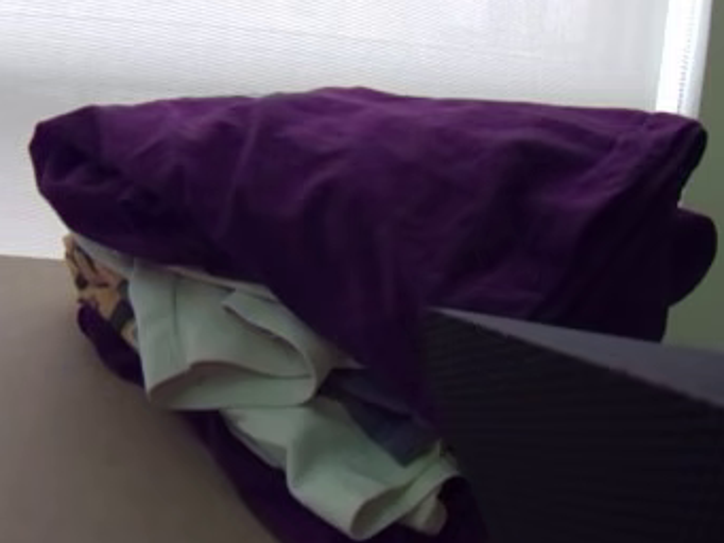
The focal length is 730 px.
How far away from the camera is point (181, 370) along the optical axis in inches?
12.64

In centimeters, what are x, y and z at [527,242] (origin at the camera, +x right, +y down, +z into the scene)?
(6.0, -0.9, 26.0)

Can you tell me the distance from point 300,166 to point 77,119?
0.15 metres

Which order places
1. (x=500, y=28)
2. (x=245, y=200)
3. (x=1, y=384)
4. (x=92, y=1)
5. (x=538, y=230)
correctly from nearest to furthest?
(x=538, y=230)
(x=245, y=200)
(x=1, y=384)
(x=92, y=1)
(x=500, y=28)

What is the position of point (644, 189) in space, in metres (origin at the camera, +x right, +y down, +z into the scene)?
(0.109, -0.027, 0.265)

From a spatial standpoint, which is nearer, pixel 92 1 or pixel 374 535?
pixel 374 535

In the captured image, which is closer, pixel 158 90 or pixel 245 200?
pixel 245 200

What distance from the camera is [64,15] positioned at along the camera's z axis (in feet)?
1.81

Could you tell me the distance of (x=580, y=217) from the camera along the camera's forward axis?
0.844ft

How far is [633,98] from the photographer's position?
73.8 centimetres

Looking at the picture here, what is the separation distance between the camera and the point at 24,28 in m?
0.55

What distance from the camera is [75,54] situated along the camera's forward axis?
0.57 meters

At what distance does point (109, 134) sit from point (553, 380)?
12.57 inches

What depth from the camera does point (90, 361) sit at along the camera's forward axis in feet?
1.31

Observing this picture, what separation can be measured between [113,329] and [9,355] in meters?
0.06

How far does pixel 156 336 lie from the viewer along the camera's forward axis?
1.089 feet

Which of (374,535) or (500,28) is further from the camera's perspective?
(500,28)

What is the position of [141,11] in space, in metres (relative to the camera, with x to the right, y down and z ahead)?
(-0.184, -0.220, 0.569)

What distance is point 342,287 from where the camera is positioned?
0.27 metres

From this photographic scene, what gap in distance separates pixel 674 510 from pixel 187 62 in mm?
602

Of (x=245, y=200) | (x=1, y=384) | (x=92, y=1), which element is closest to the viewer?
(x=245, y=200)

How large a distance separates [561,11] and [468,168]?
0.48 m

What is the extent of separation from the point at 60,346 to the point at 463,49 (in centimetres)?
45.4
